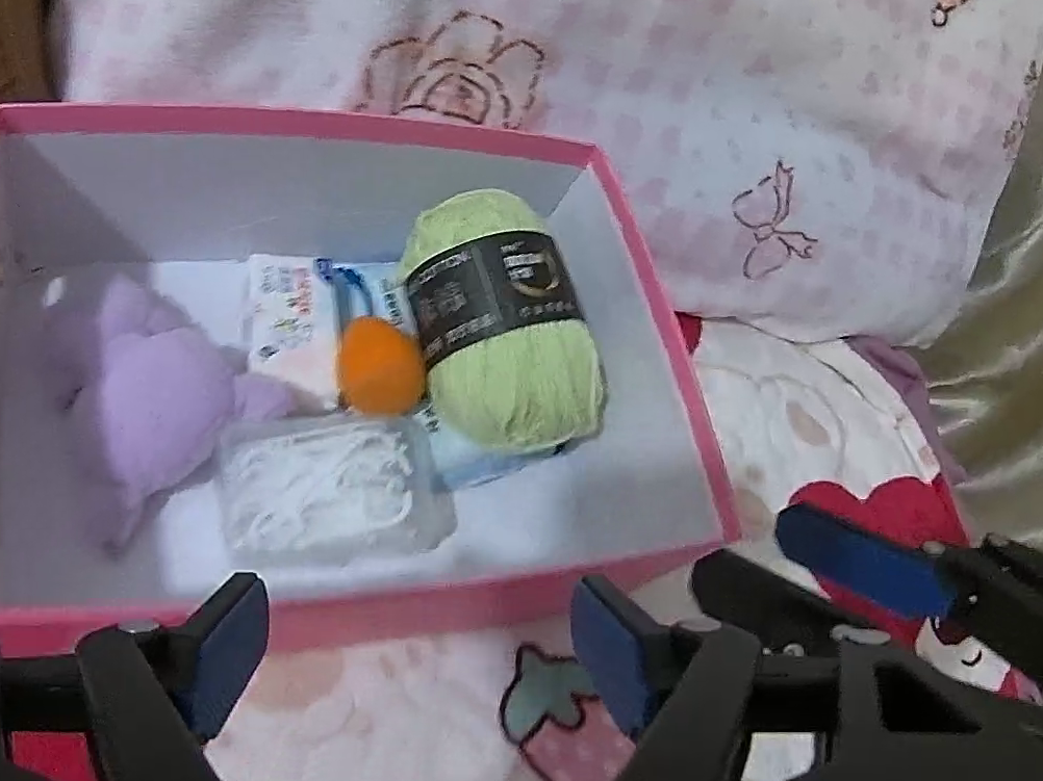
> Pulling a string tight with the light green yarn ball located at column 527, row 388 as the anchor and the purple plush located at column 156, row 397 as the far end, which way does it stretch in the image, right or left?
left
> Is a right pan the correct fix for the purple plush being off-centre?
no
